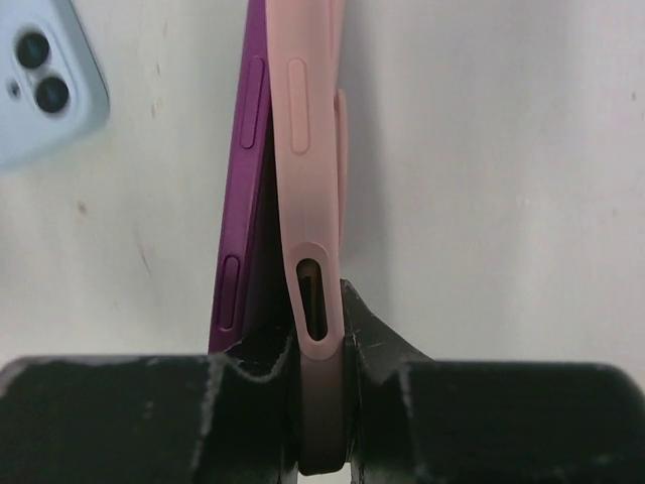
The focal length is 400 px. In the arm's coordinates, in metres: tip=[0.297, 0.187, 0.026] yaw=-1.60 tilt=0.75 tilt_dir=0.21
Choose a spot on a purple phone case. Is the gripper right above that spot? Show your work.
Purple phone case: pixel (247, 256)
Going straight down, the gripper lands at: (331, 280)
Gap right in the image ≈ -0.004 m
Gap up in the image ≈ 0.024 m
Image right, in the arm's axes = (cos(yaw), sin(yaw)) = (cos(-1.60), sin(-1.60)) = (-0.029, -1.000)
Image up, in the arm's axes = (-sin(yaw), cos(yaw)) = (1.000, -0.029)
Move = gap right * image right + gap up * image up = -0.004 * (-0.029, -1.000) + 0.024 * (1.000, -0.029) = (0.024, 0.003) m
Goal = tip + move = (0.297, 0.187) + (0.024, 0.003) = (0.321, 0.190) m
Length of the move = sqrt(0.024^2 + 0.003^2) = 0.024 m
Lined up (within 0.02 m)? 0.024 >= 0.02, so no
